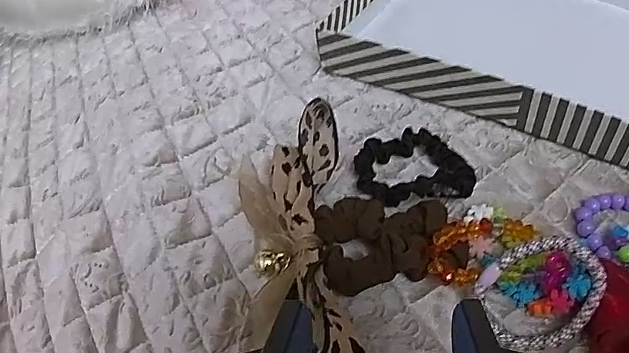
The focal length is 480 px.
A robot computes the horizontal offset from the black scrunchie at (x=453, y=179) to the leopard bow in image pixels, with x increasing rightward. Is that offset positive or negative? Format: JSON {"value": "negative"}
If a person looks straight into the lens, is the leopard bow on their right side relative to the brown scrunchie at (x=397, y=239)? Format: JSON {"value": "yes"}
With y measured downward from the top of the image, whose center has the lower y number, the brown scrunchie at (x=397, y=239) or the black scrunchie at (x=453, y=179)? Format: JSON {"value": "the black scrunchie"}
